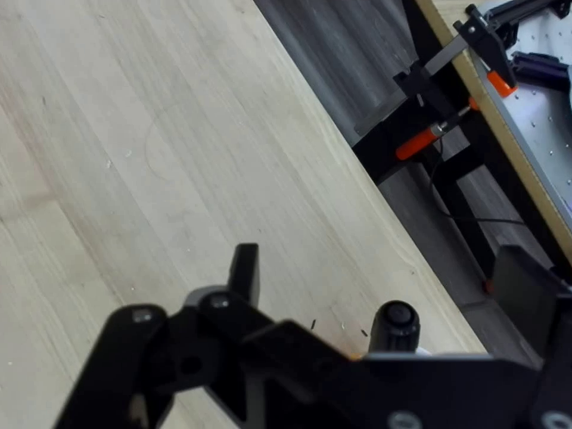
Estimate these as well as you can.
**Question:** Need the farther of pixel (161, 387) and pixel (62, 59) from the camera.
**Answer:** Pixel (62, 59)

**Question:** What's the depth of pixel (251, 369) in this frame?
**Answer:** 9.4 cm

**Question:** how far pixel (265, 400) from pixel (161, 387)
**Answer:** 2.9 cm

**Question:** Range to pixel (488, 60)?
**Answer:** 50.6 cm

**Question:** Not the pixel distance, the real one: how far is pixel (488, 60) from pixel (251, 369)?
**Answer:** 52.4 cm

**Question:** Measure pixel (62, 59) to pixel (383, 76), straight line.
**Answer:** 159.0 cm

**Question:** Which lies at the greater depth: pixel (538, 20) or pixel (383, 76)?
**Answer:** Pixel (383, 76)

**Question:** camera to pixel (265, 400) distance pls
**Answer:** 9.8 cm

